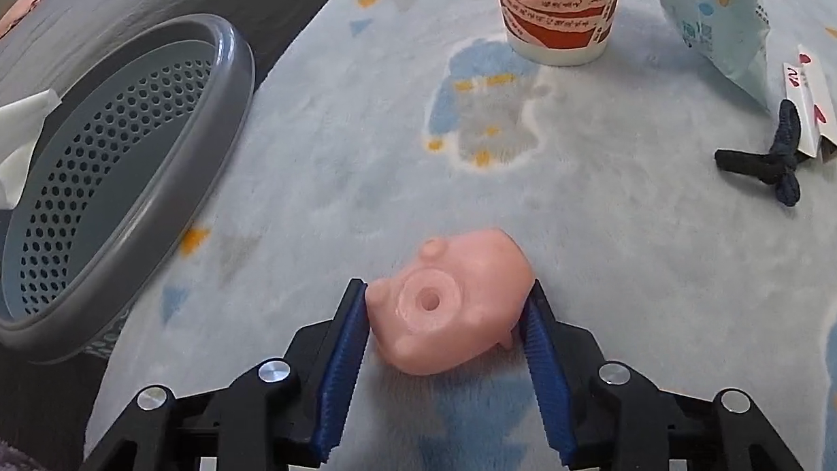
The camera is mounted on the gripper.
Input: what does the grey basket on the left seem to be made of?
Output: plastic
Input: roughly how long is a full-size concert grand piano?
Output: about 2.7 metres (9 feet)
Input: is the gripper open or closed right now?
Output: it's partly open, with its fingers closed around a pink toy.
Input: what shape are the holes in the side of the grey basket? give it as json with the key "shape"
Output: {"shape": "round"}
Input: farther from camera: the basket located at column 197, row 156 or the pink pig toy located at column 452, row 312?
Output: The basket.
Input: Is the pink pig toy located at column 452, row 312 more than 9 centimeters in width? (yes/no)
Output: No.
